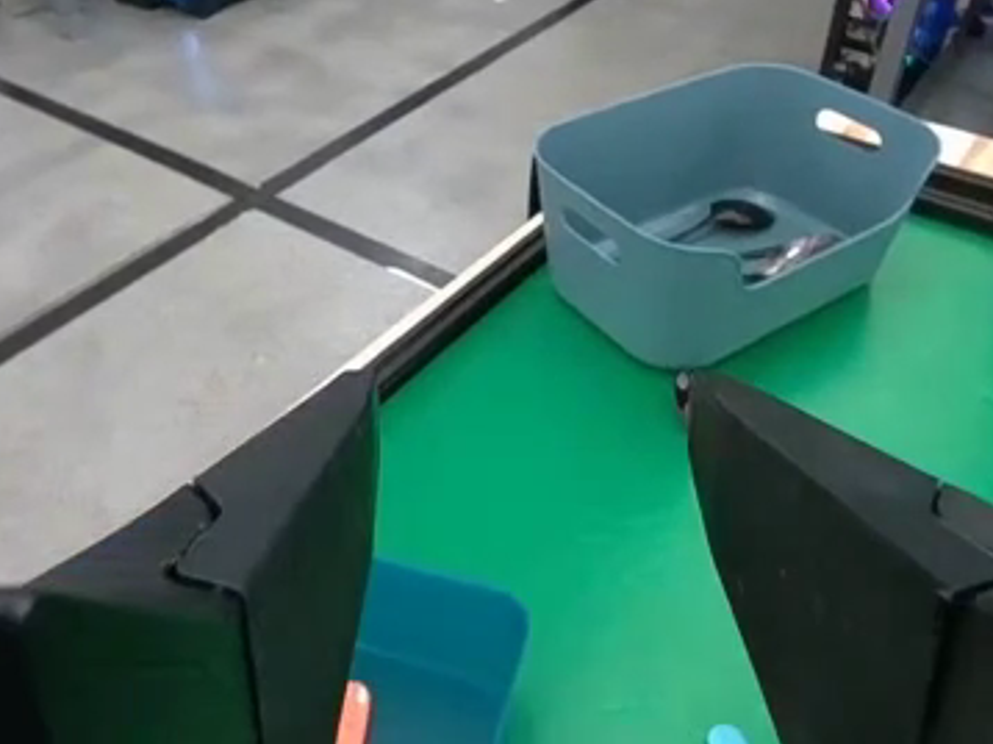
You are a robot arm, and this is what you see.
width of the grey-blue bin at (717, 137) in scene	292 millimeters
range to the grey-blue bin at (717, 137)	748 millimeters
